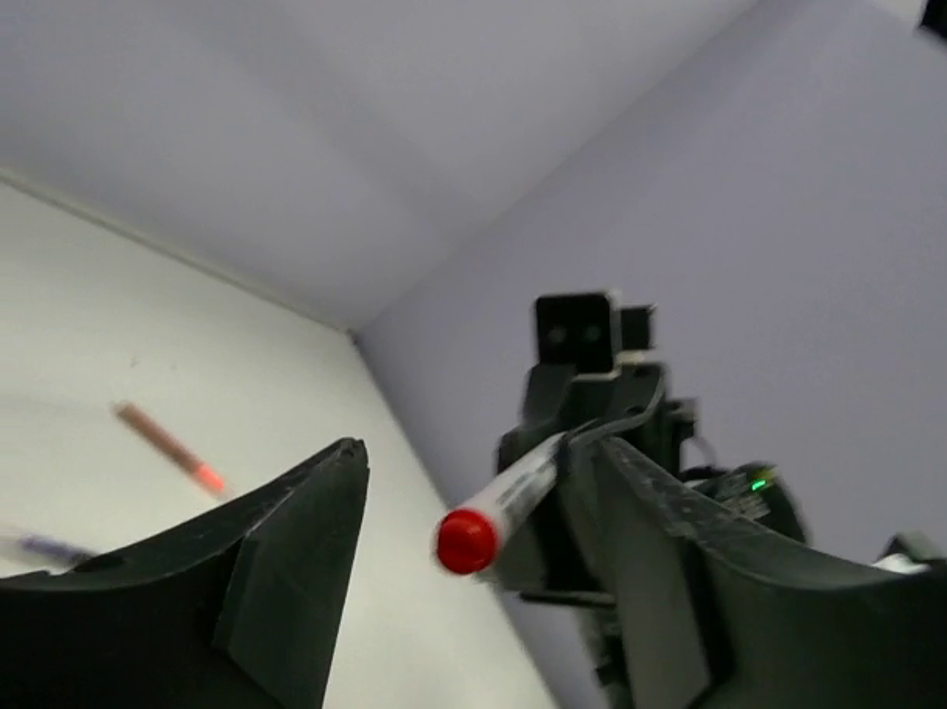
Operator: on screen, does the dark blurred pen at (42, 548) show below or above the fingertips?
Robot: Below.
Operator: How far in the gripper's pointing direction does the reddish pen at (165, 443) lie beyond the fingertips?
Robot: 19.3 cm.
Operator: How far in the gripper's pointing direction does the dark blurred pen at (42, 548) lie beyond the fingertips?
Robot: 6.8 cm.
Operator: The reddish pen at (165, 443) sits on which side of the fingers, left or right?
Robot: Left.
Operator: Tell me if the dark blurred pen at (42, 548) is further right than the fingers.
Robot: No.
